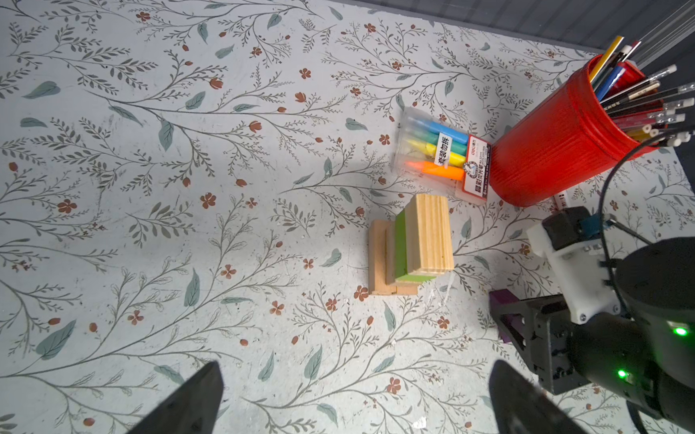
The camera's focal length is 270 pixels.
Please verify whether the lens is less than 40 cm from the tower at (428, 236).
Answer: Yes.
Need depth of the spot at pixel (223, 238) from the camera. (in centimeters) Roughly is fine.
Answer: From the lens, the spot at pixel (223, 238) is about 30 cm away.
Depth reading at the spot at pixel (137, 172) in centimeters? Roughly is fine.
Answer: The distance between the lens and the spot at pixel (137, 172) is 30 cm.
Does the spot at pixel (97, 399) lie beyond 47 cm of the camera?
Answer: No.
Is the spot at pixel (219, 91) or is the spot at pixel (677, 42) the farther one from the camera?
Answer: For the spot at pixel (219, 91) versus the spot at pixel (677, 42), the deeper object is the spot at pixel (677, 42).
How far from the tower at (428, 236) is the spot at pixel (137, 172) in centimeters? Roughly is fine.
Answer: From the spot at pixel (137, 172) to the tower at (428, 236) it is 31 cm.
